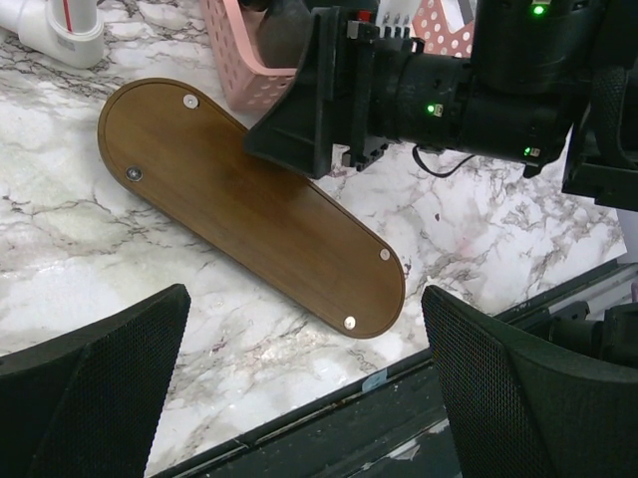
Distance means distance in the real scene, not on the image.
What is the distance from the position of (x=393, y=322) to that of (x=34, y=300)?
11.62 inches

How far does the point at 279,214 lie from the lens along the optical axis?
339 mm

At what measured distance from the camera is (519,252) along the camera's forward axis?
1.782 feet

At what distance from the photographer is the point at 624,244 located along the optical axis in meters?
0.70

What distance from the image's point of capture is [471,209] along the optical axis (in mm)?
505

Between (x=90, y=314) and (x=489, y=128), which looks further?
(x=90, y=314)

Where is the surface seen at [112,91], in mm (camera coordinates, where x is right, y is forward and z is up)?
(-168, 310, 122)

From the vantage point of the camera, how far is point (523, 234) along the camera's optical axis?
1.819ft

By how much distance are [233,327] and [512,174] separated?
1.478 feet

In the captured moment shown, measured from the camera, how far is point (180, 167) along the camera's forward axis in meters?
0.30

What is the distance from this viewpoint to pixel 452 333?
11.8 centimetres

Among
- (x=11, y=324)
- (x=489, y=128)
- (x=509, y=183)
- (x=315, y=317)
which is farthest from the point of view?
(x=509, y=183)

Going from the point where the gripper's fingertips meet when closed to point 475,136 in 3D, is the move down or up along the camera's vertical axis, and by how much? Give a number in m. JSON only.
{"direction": "up", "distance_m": 0.082}

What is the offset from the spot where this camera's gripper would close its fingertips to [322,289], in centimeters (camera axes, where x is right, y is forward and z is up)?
(0.7, 20.1, -2.2)

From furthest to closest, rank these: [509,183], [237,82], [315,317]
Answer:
[509,183] → [315,317] → [237,82]

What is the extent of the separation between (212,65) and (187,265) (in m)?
0.18

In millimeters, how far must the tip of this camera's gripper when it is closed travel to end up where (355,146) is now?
137

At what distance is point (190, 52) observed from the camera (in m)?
0.35

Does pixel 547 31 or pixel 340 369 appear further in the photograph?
pixel 340 369

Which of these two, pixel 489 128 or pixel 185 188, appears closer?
pixel 489 128

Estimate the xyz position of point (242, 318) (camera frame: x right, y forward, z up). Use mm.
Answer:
(-69, 338, -64)

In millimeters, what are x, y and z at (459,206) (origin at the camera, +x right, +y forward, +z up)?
(173, 493, 47)

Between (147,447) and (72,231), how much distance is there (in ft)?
0.73

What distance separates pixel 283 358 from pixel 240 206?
140mm

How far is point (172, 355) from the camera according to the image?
135mm

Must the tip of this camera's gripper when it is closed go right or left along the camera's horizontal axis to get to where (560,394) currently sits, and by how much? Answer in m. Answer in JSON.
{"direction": "right", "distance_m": 0.046}

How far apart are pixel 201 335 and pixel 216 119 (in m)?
0.18
